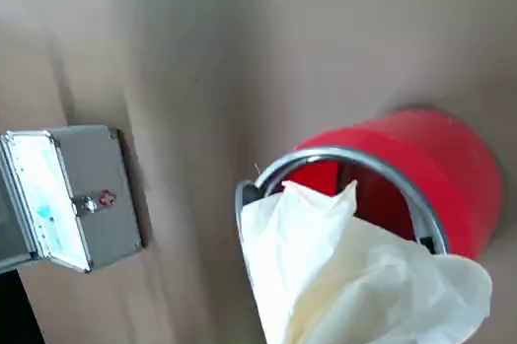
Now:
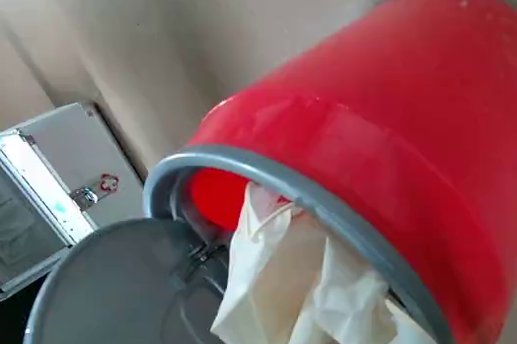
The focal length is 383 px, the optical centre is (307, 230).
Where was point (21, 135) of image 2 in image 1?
[50, 137]
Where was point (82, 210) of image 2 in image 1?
[77, 215]
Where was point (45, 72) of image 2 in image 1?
[77, 95]
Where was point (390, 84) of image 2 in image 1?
[423, 141]
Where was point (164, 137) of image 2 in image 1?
[178, 170]
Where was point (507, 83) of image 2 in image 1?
[473, 162]
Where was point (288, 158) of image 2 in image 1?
[380, 157]
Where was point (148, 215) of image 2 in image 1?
[253, 187]
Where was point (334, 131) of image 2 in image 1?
[401, 152]
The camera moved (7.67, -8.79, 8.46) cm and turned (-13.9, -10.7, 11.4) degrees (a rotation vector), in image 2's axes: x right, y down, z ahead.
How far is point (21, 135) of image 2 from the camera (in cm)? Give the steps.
In image 1: (50, 137)
Lens distortion: small
Corrected for the turn = (50, 137) rotated by (13.9, 10.7, -11.4) degrees = (108, 93)
Parallax in x = 108 - 21 = 87 px
Pixels from centre = 108 - 307 = -199 px
Depth = (focal length * move right - pixels from centre * move ahead) / parallax = (383 * 7.67 - (-199) * 8.46) / 87 = (2937.61 - (-1683.54)) / 87 = 4621.15 / 87 = 53.1 cm
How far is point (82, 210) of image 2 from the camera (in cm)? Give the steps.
In image 1: (77, 215)
Lens distortion: small
Corrected for the turn = (77, 215) rotated by (13.9, 10.7, -11.4) degrees = (154, 162)
Parallax in x = 154 - 82 = 72 px
Pixels from centre = 154 - 307 = -153 px
Depth = (focal length * move right - pixels from centre * move ahead) / parallax = (383 * 7.67 - (-153) * 8.46) / 72 = (2937.61 - (-1294.38)) / 72 = 4231.99 / 72 = 58.8 cm
